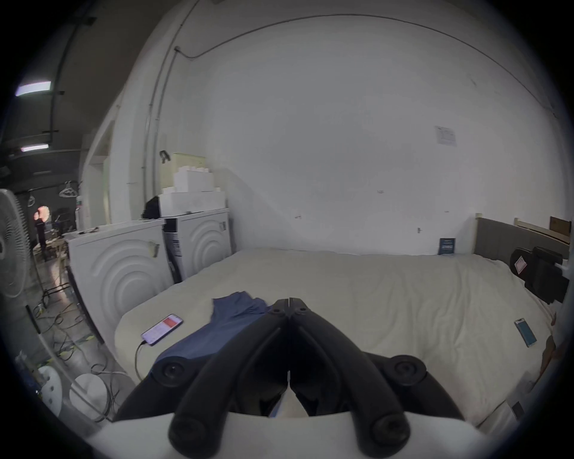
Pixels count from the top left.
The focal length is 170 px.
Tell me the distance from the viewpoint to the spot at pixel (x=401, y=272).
78.6 cm
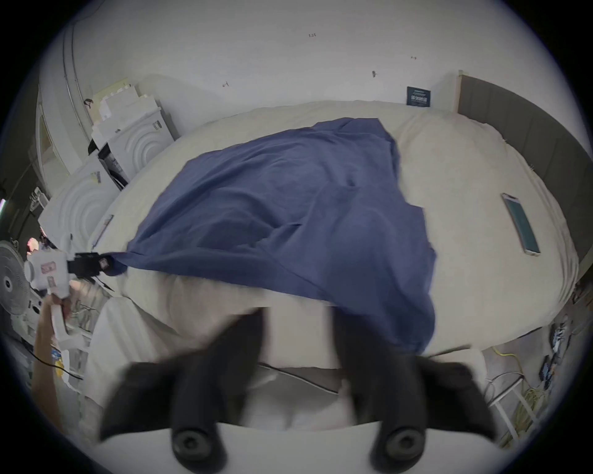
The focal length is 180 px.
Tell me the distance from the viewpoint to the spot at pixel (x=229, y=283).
21.1 cm
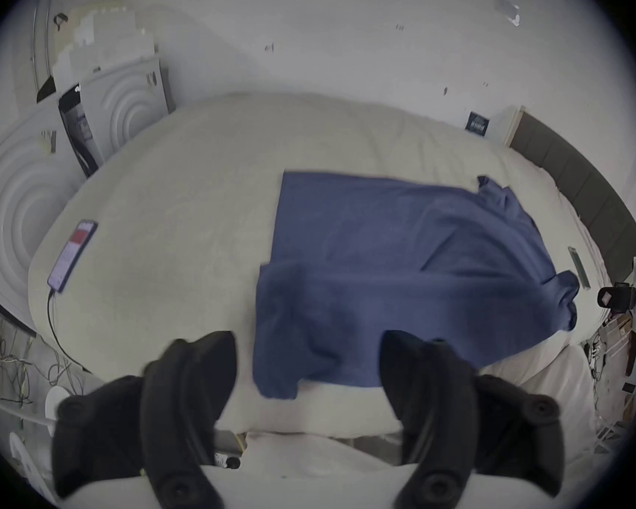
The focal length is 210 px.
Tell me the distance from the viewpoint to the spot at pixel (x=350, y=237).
28.6 cm
